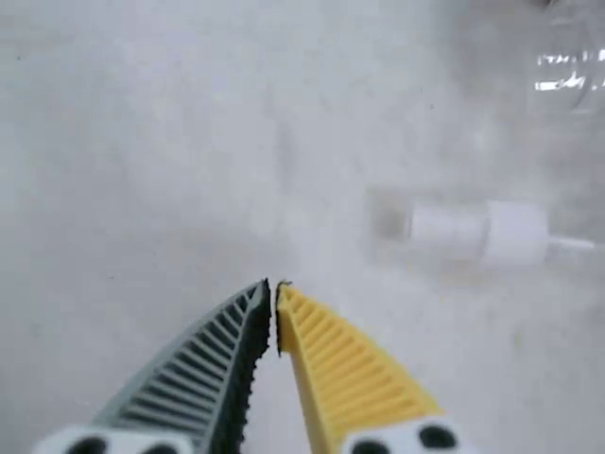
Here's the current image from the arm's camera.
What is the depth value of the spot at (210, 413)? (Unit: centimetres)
8.3 cm
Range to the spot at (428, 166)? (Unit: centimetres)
14.4 cm
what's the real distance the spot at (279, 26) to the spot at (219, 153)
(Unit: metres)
0.049 m
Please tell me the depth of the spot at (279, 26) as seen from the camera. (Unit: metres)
0.149 m
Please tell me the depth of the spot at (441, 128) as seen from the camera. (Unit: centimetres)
14.3 cm
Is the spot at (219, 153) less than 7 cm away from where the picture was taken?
no
